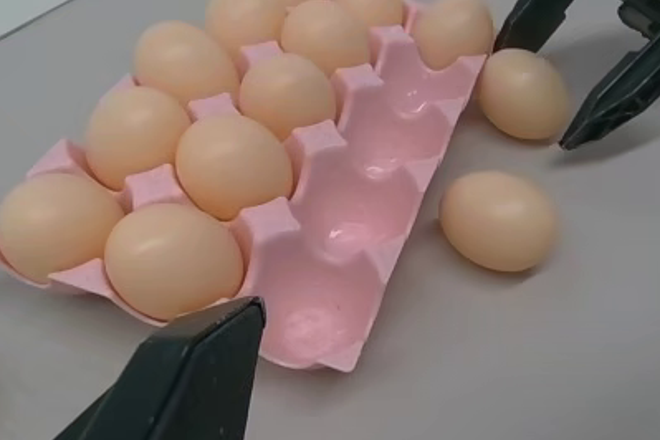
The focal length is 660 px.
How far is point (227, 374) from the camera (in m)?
0.085
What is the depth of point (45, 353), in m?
0.215
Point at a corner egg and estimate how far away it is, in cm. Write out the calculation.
Location: (525, 93)
Edges: (506, 134), (544, 59)
Apparent span = sqrt((544 - 506)^2 + (134 - 59)^2) = 84 px
True span ≈ 3.9 cm
Depth = focal length * true span / apparent span = 660 * 3.9 / 84 = 30.6 cm
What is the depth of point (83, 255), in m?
0.203
